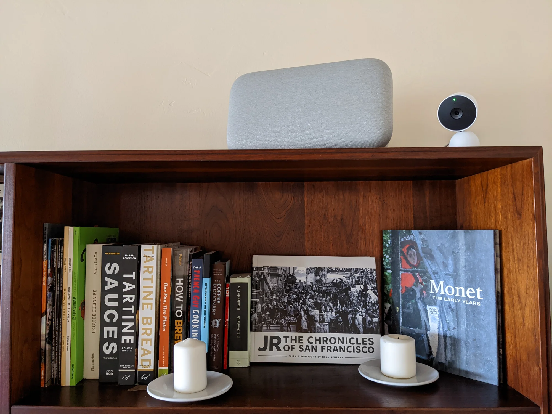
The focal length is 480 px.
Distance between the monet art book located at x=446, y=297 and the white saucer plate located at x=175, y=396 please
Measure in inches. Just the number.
20.8
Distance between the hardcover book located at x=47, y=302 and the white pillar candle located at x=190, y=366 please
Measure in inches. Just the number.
11.3
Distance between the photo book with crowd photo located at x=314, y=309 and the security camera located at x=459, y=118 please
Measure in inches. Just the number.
18.5
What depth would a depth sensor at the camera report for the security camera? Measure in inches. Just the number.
34.7
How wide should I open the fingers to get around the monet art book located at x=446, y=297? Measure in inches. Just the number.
9.5
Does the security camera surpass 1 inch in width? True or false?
true
